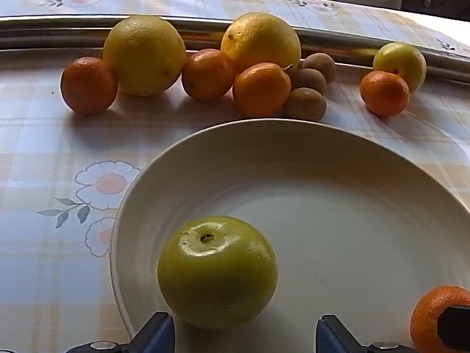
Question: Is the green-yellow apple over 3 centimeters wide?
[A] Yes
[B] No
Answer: [A] Yes

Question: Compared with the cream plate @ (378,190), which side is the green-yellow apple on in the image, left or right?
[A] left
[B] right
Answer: [A] left

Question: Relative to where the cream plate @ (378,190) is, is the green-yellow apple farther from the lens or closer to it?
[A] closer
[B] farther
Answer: [A] closer

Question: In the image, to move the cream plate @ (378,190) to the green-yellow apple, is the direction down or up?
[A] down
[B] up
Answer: [A] down

